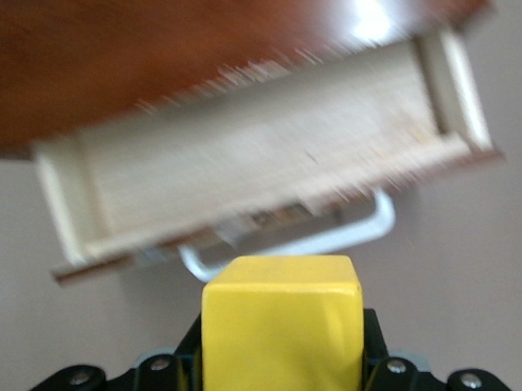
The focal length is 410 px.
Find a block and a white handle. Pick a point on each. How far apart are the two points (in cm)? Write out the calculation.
Block: at (281, 332), depth ≈ 12.6 cm
White handle: at (370, 228), depth ≈ 32.4 cm
Difference in the image plane ≈ 5.4 cm
Depth difference = 32.4 − 12.6 = 19.8 cm
Straight-line distance = √(difference in the image plane² + depth difference²) = √(5.4² + 19.8²) = 20.5 cm
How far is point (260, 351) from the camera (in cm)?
12.6
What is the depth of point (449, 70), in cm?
31.0
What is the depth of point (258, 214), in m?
0.30
